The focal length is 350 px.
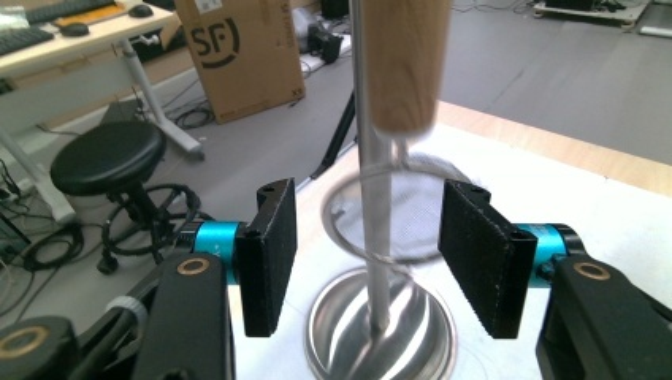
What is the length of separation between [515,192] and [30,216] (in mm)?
1812

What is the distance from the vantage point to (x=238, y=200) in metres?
1.42

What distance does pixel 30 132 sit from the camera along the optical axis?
195.6 centimetres

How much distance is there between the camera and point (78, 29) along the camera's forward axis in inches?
44.81

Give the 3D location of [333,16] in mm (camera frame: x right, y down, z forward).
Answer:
(-22, -1455, 2870)

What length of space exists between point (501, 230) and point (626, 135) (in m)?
1.99

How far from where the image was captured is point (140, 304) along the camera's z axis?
0.07 meters

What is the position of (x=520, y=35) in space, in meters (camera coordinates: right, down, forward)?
(1.329, -1.116, 2.462)

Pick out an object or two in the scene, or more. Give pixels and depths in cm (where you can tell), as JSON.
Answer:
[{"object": "ring", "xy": [381, 214]}, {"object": "black stool", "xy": [106, 159], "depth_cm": 94.0}, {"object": "handle", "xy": [408, 64], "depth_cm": 15.2}]

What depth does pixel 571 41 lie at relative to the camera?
7.629 ft

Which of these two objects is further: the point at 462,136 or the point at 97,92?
the point at 97,92

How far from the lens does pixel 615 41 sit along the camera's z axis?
89.57 inches

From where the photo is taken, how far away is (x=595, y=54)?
216.0cm

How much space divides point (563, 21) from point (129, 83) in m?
2.98

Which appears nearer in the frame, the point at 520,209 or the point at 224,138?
the point at 520,209

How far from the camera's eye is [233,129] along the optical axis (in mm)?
1815

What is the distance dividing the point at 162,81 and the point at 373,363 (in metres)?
2.50

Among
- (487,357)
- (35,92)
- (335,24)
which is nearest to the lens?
(487,357)
